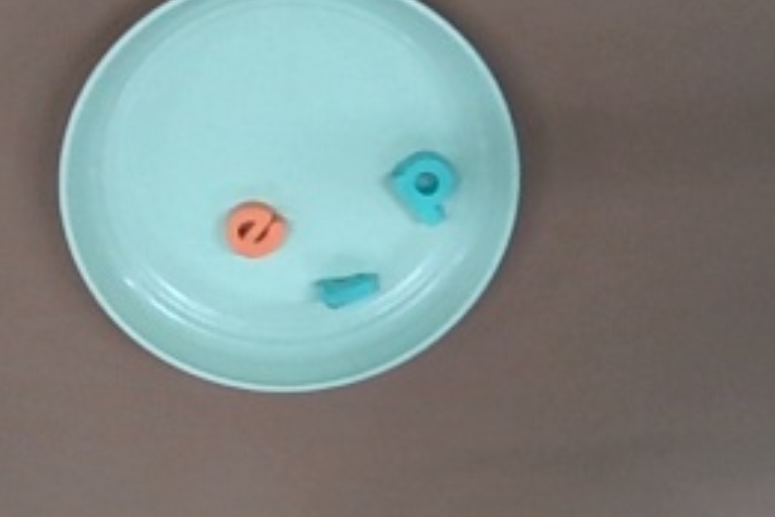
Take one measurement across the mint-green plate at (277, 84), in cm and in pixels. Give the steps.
Real size ≈ 19.7 cm
Edges: (60, 179), (518, 179)
Size in the image = 518 - 60 = 458 px
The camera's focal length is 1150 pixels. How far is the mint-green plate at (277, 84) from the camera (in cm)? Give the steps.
Depth = focal length · real size / size in the image = 1150 · 19.7 / 458 = 49.5 cm
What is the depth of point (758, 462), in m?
0.59
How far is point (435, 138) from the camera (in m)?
0.51
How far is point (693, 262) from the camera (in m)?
0.55
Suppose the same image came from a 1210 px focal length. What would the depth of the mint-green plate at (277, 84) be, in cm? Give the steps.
Depth = focal length · real size / size in the image = 1210 · 19.7 / 458 = 52.0 cm
